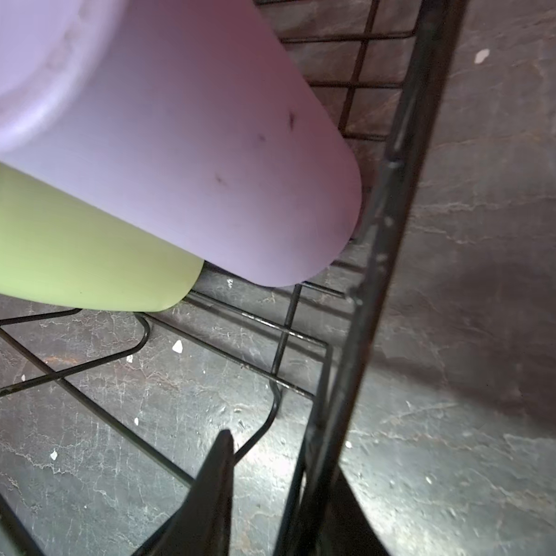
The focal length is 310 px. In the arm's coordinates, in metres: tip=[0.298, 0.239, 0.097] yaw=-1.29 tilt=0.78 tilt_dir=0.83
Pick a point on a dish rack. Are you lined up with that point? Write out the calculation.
Dish rack: at (315, 483)
Where the gripper would land if it went straight down: (339, 398)
Gap right in the image ≈ 0.021 m (measured parallel to the ground, though from here the point appears left of the landing spot)
Gap up in the image ≈ 0.002 m
Image right, in the arm's axes = (cos(yaw), sin(yaw)) = (cos(-1.29), sin(-1.29)) = (0.277, -0.961)
Image up, in the arm's axes = (-sin(yaw), cos(yaw)) = (0.961, 0.277)
Move = gap right × image right + gap up × image up = 0.021 × (0.277, -0.961) + 0.002 × (0.961, 0.277) = (0.008, -0.020) m
New position = tip + move = (0.298, 0.239) + (0.008, -0.020) = (0.306, 0.219) m
Distance to move = √(0.008² + (-0.020)²) = 0.022 m
Lined up (within 0.02 m)? 0.022 ≥ 0.02, so no
